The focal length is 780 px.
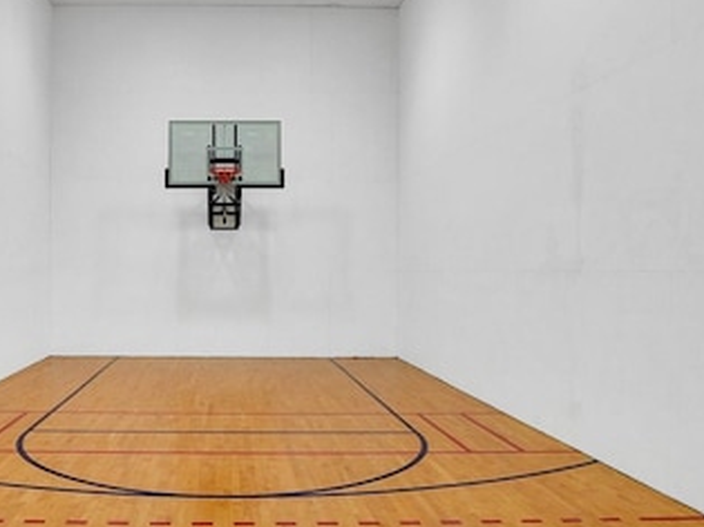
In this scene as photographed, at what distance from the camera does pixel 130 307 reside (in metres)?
8.07

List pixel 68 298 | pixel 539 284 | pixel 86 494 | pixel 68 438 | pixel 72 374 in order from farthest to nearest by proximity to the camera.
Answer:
pixel 68 298 > pixel 72 374 > pixel 539 284 > pixel 68 438 > pixel 86 494

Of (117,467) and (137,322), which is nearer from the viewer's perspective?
(117,467)

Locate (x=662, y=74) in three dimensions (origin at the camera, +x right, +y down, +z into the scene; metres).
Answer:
(1.27, -0.79, 3.55)

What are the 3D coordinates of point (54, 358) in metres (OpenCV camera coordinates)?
(-3.06, 0.98, 7.69)

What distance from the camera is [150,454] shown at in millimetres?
3744

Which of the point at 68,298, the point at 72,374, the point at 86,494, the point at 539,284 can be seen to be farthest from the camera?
the point at 68,298

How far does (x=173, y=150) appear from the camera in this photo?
8.09m

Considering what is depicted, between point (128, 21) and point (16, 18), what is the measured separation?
1.63 meters

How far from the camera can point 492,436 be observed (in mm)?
4517

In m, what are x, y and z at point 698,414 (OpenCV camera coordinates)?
(1.30, 0.58, 3.27)

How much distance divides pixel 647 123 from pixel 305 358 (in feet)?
17.0

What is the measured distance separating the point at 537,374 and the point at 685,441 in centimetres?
148

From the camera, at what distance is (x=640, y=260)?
12.2 ft

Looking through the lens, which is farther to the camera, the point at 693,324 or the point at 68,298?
the point at 68,298

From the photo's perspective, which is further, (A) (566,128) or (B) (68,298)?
(B) (68,298)

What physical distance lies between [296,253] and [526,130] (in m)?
3.77

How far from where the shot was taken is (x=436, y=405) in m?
5.51

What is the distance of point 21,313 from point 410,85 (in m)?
4.38

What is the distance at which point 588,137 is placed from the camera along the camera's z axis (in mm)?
4219

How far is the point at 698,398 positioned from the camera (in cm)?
327

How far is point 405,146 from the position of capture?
814 cm

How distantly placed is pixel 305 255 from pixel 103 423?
4.16 m
